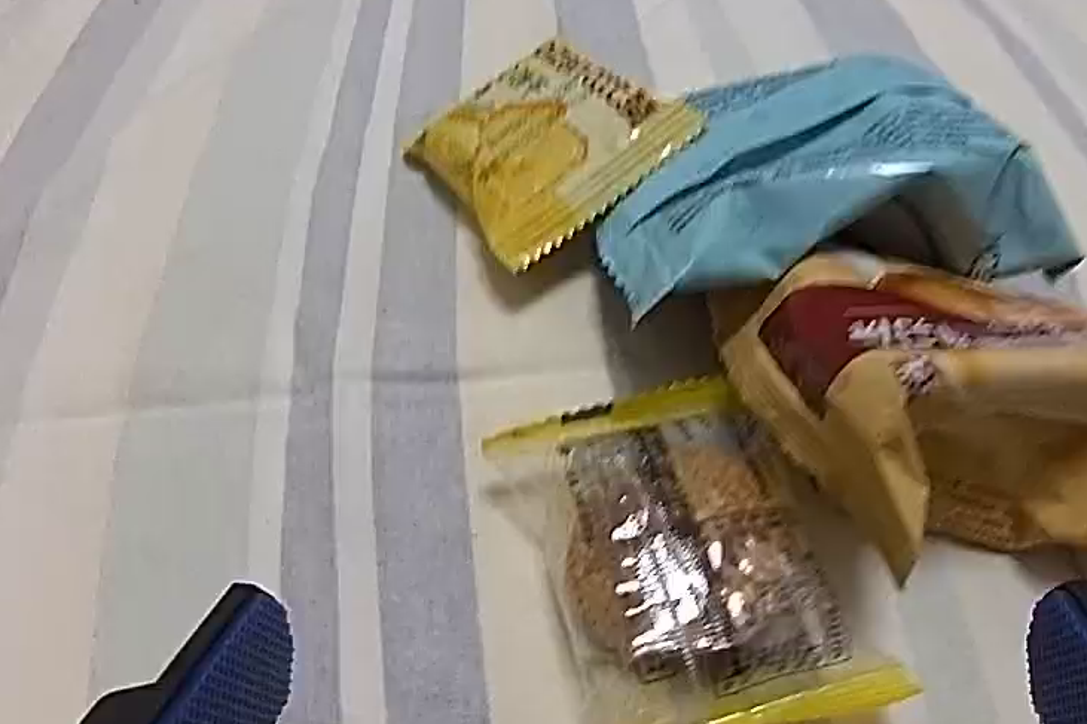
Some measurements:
**Using depth, how far is the light blue snack pack at (864, 150) from the yellow sachet at (558, 137)? Round it. Reply in plain English.**
Roughly 3 in.

**Not the length, the width: how wide is the yellow sachet at (558, 137)? Round it. Reply in plain English.**
About 2 in.

**Give me the depth of the striped sheet at (46, 305). Round it. Reply in plain English.**
It's roughly 8 in from the lens.

